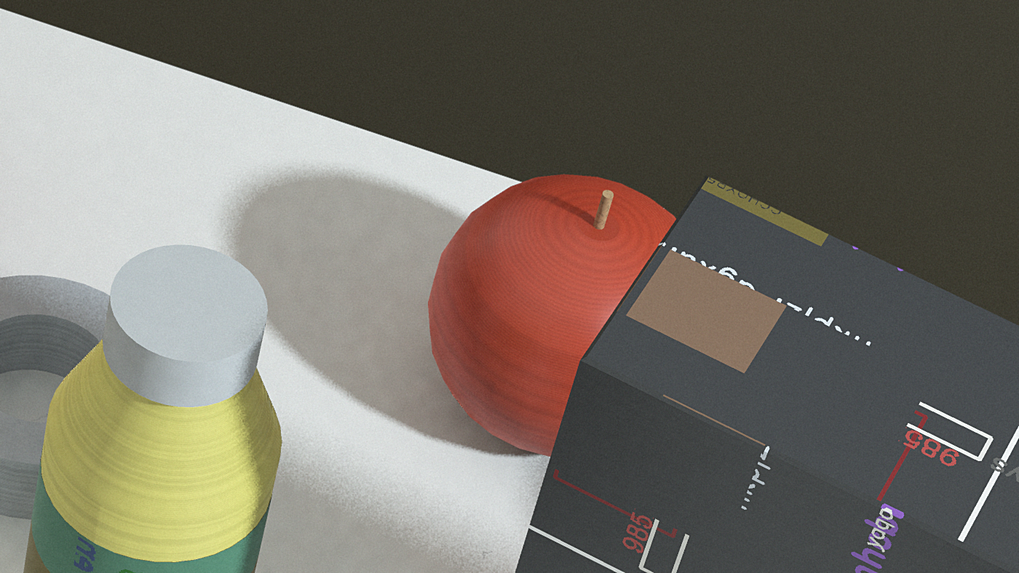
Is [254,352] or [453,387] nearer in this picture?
[254,352]

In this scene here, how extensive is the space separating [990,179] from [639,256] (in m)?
0.416

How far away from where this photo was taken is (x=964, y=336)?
0.664m

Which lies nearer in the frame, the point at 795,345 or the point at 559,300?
the point at 795,345

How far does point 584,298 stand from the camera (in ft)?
2.655

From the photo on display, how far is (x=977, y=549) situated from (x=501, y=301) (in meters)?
0.205

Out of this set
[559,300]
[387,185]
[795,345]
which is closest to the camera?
[795,345]

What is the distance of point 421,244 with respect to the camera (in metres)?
0.890

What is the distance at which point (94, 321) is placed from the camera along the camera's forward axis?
32.56 inches

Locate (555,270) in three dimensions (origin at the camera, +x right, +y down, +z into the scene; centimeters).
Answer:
(1.0, -0.4, 81.1)

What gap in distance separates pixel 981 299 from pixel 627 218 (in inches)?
17.58

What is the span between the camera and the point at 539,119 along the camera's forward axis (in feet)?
4.087

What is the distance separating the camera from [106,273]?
0.864m

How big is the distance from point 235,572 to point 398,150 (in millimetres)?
204

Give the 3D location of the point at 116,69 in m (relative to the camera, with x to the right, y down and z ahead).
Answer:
(-0.097, -0.054, 0.911)

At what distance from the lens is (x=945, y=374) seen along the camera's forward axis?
0.657 metres

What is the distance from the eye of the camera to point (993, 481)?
641 millimetres

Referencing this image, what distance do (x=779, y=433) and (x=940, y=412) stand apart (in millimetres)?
31

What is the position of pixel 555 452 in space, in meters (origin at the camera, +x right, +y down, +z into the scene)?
(0.008, 0.030, 0.661)

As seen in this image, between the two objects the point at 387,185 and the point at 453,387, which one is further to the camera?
the point at 387,185

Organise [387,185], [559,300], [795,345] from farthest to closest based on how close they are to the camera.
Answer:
[387,185], [559,300], [795,345]

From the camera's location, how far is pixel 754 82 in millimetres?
1209
